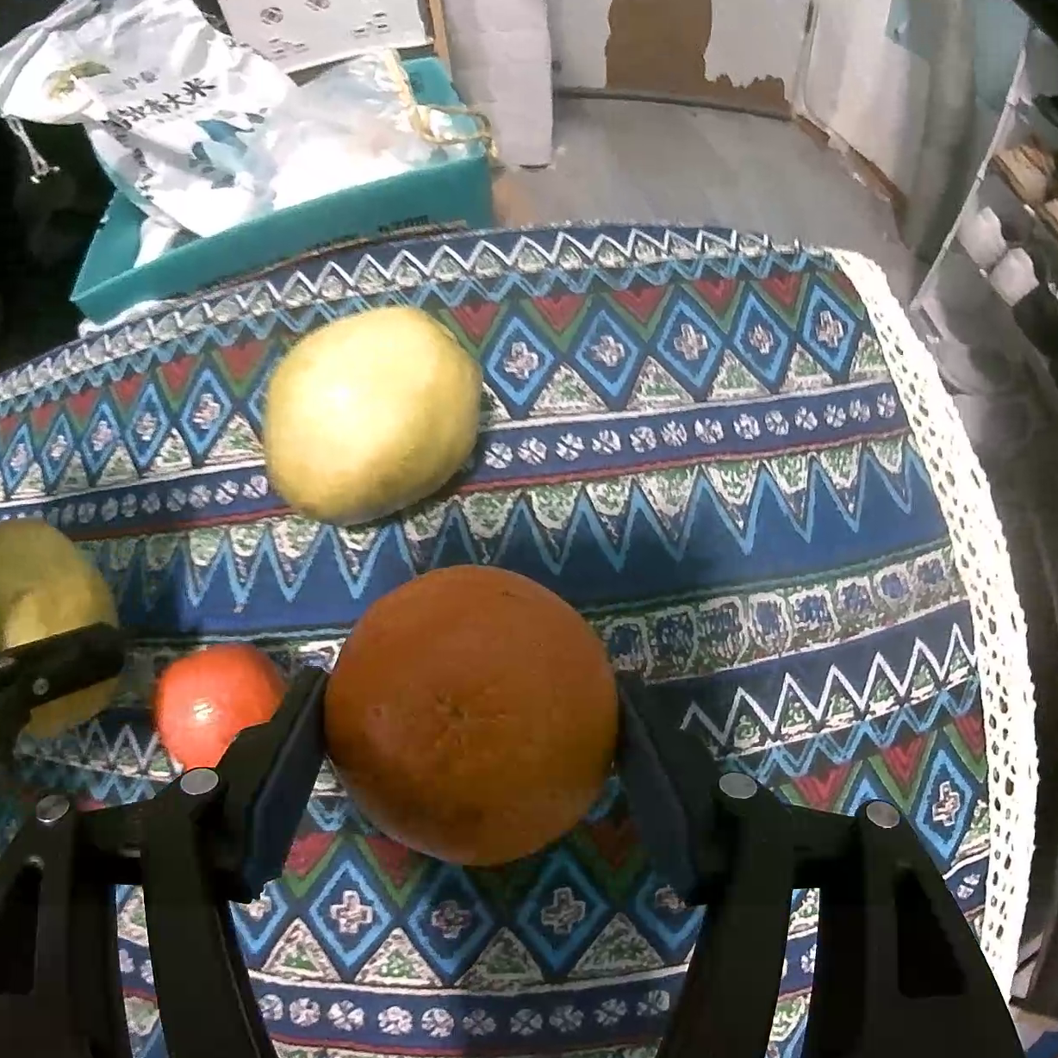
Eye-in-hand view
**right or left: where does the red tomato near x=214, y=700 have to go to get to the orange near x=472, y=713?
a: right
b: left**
a: right

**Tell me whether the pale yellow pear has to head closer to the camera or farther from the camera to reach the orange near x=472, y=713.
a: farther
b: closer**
b: closer

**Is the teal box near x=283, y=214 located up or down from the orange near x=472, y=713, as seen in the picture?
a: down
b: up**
b: up

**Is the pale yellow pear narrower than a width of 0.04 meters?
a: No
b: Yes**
a: No

